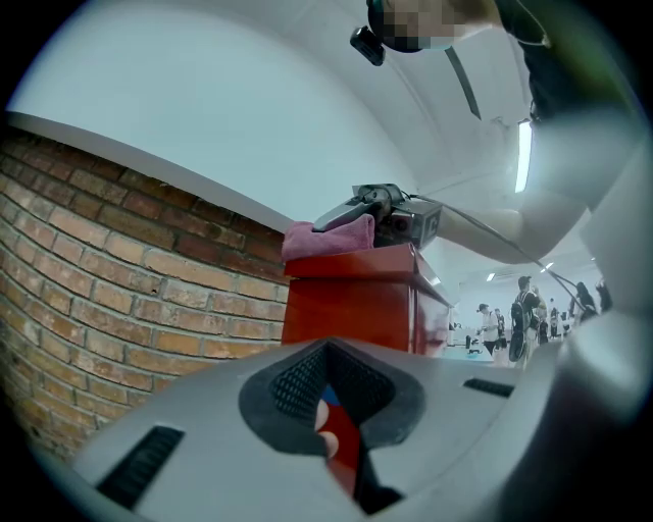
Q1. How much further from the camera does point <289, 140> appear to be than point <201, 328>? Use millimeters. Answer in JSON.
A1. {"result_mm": 100}

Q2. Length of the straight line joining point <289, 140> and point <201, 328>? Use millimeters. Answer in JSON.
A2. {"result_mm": 592}

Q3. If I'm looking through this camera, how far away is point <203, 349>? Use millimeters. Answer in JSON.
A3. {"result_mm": 289}

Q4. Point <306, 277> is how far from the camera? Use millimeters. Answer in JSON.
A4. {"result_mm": 191}

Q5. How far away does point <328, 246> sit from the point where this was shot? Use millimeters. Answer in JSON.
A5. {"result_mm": 175}

